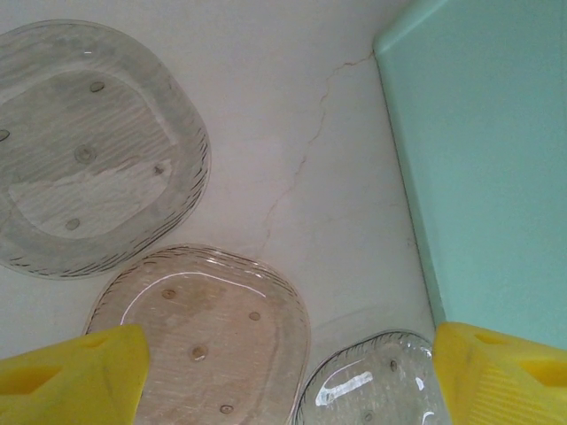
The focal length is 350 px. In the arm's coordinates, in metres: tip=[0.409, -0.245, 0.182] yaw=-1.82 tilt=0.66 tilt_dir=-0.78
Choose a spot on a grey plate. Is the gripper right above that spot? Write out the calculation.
Grey plate: pixel (89, 150)
Where the gripper would land: (204, 286)
Gap right in the image ≈ -0.075 m
Gap up in the image ≈ 0.089 m
Image right, in the arm's axes = (cos(yaw), sin(yaw)) = (cos(-1.82), sin(-1.82)) = (-0.247, -0.969)
Image up, in the arm's axes = (-sin(yaw), cos(yaw)) = (0.969, -0.247)
Move = gap right * image right + gap up * image up = -0.075 * (-0.247, -0.969) + 0.089 * (0.969, -0.247) = (0.105, 0.051) m
Target = tip + move = (0.409, -0.245) + (0.105, 0.051) = (0.514, -0.194) m
Distance to move = sqrt(0.105^2 + 0.051^2) = 0.117 m
Lined up (within 0.02 m)? 0.117 >= 0.02, so no
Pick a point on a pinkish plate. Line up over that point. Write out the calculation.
Pinkish plate: pixel (200, 336)
Where the gripper would land: (204, 286)
Gap right in the image ≈ -0.003 m
Gap up in the image ≈ -0.035 m
Image right, in the arm's axes = (cos(yaw), sin(yaw)) = (cos(-1.82), sin(-1.82)) = (-0.247, -0.969)
Image up, in the arm's axes = (-sin(yaw), cos(yaw)) = (0.969, -0.247)
Move = gap right * image right + gap up * image up = -0.003 * (-0.247, -0.969) + (-0.035) * (0.969, -0.247) = (-0.033, 0.012) m
Target = tip + move = (0.409, -0.245) + (-0.033, 0.012) = (0.376, -0.233) m
Distance to move = sqrt((-0.033)^2 + 0.012^2) = 0.035 m
Lined up to begin with (within 0.02 m)? 0.035 >= 0.02, so no
